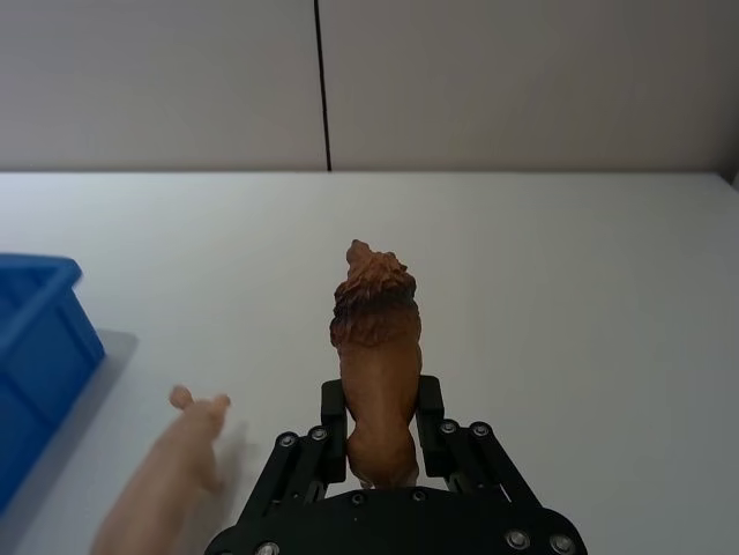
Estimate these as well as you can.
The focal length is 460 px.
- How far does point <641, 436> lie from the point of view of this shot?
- 9.5 in
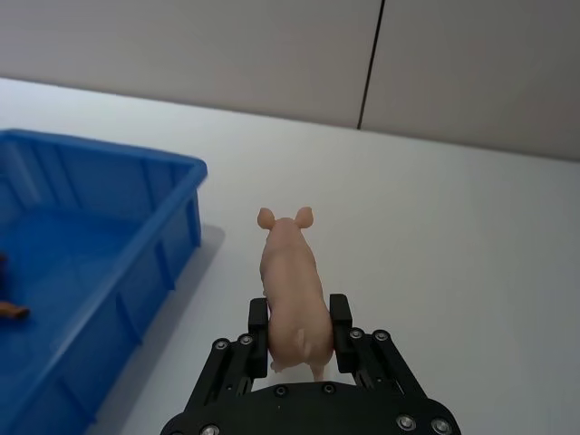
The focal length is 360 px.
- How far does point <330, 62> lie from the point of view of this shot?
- 17.7 in
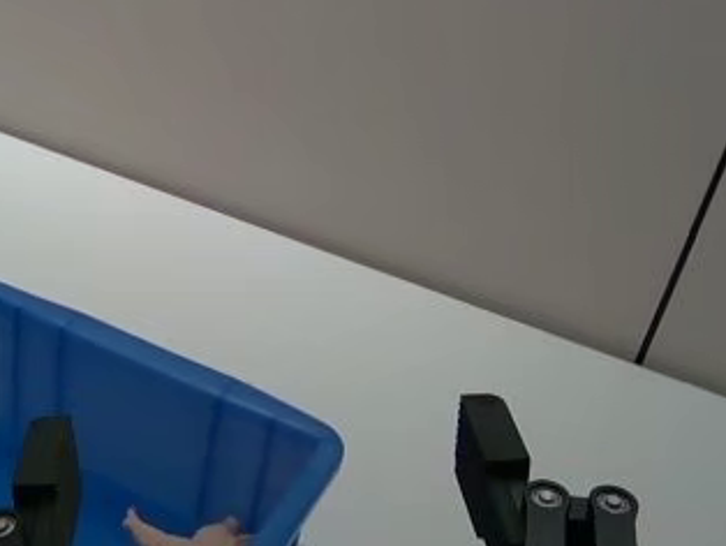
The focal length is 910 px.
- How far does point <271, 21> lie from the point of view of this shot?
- 22.4 in
